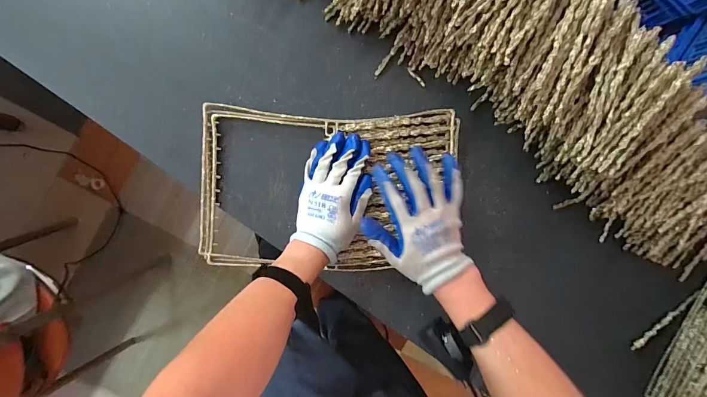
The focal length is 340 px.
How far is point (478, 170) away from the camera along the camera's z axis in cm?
54.5

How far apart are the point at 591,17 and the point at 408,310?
0.46 metres

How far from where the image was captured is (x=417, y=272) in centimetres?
42.1

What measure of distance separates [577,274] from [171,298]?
1.25m

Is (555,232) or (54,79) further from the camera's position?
(555,232)

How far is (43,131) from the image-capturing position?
1.18 metres

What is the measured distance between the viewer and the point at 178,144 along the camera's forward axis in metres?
0.48

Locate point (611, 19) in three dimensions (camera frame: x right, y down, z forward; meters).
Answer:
(0.315, -0.219, 0.420)

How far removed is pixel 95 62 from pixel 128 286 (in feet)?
3.15

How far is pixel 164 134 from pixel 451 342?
0.46 m

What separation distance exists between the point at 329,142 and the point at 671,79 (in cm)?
43.4

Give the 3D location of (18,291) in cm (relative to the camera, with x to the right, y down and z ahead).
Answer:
(-70.5, 19.6, 72.5)

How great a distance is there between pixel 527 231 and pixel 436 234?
231 millimetres

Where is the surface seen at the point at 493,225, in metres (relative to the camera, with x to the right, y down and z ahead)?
(0.224, 0.044, 0.552)

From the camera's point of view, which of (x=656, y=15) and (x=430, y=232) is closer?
(x=430, y=232)

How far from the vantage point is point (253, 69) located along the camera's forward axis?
49.6 centimetres

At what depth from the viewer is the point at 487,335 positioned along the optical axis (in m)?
0.38

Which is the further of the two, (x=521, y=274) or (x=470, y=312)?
(x=521, y=274)

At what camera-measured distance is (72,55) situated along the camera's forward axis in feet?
1.52

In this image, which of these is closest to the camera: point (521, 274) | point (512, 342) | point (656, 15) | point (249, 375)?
point (249, 375)

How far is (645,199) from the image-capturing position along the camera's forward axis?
1.611ft

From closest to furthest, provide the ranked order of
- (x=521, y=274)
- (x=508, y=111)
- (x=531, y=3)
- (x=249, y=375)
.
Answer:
(x=249, y=375)
(x=531, y=3)
(x=508, y=111)
(x=521, y=274)

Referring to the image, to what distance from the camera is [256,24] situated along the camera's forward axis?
1.602ft
